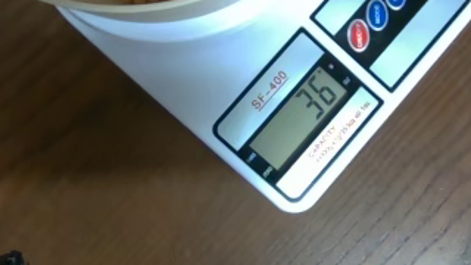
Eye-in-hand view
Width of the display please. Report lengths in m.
0.019 metres
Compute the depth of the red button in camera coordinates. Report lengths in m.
0.242 metres
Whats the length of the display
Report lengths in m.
0.053 metres
